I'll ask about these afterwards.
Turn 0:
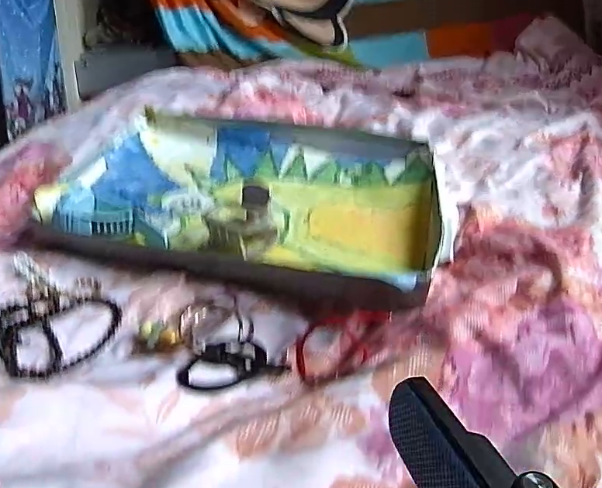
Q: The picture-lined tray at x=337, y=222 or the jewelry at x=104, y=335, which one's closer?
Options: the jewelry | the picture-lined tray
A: the jewelry
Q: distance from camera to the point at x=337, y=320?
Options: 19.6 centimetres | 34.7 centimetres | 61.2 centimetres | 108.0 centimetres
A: 34.7 centimetres
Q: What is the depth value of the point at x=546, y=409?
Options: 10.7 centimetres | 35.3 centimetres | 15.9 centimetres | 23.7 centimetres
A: 23.7 centimetres
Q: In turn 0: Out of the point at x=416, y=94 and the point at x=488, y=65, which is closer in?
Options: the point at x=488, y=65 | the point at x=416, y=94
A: the point at x=416, y=94
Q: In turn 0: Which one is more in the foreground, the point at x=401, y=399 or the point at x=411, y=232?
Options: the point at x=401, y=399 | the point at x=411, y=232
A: the point at x=401, y=399
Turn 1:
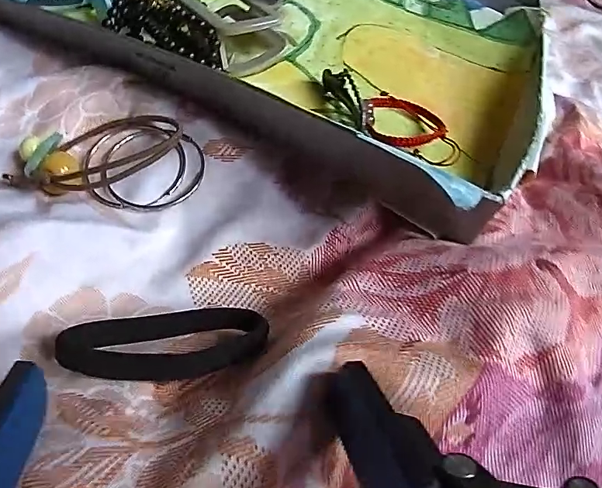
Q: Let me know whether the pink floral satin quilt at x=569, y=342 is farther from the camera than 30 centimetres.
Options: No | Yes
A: No
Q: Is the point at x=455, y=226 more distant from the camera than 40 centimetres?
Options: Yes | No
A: No
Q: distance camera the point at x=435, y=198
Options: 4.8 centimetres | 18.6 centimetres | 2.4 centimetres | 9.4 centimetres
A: 18.6 centimetres
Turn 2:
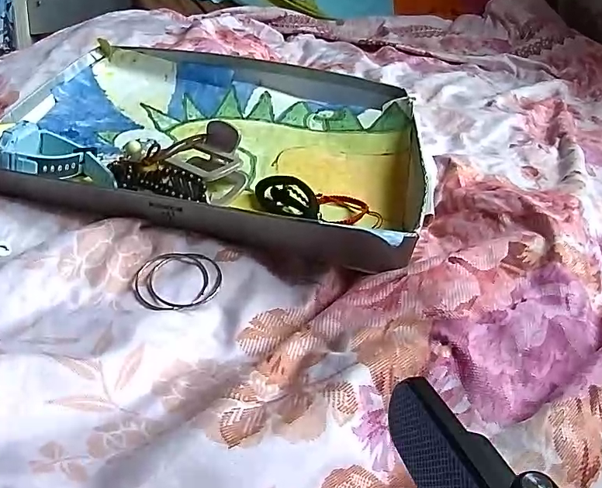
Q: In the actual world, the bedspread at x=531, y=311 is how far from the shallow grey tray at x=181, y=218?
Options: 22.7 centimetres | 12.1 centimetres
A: 22.7 centimetres
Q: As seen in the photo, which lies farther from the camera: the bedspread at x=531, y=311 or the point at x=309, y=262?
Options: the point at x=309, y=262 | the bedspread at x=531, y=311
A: the point at x=309, y=262
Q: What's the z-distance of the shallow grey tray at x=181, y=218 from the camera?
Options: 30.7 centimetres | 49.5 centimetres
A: 30.7 centimetres
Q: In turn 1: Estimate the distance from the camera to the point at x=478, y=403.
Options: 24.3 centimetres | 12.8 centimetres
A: 12.8 centimetres
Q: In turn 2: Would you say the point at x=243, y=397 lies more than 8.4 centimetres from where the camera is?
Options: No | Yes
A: Yes
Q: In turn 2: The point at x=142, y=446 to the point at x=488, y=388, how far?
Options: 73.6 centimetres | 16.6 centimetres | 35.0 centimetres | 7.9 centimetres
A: 16.6 centimetres
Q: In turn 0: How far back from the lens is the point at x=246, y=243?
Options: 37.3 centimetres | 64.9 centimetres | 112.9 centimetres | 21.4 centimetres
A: 37.3 centimetres
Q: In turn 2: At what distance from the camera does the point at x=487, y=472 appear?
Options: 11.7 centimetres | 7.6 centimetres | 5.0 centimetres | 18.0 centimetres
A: 7.6 centimetres
